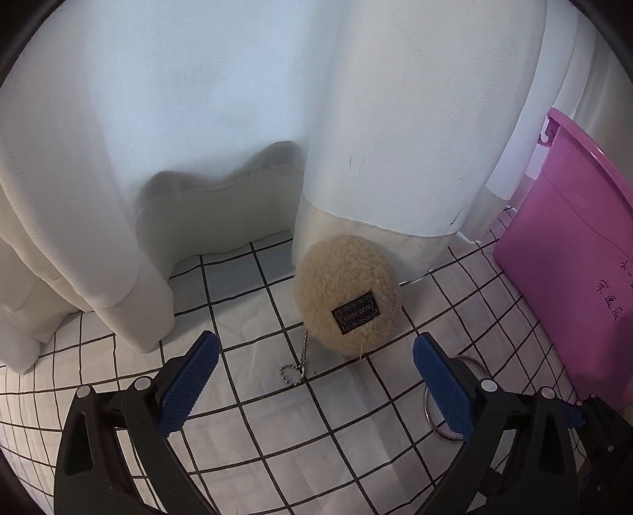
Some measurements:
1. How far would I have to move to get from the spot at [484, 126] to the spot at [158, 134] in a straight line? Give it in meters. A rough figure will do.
Close to 0.18 meters.
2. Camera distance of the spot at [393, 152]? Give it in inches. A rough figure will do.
The camera is 4 inches from the spot at [393, 152].
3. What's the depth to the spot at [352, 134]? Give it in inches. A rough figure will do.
It's about 4 inches away.
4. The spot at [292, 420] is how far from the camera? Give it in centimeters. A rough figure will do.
It's 14 centimeters away.
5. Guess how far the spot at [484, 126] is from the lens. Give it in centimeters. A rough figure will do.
8 centimeters or so.
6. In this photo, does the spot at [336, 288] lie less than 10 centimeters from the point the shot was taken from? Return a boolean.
False
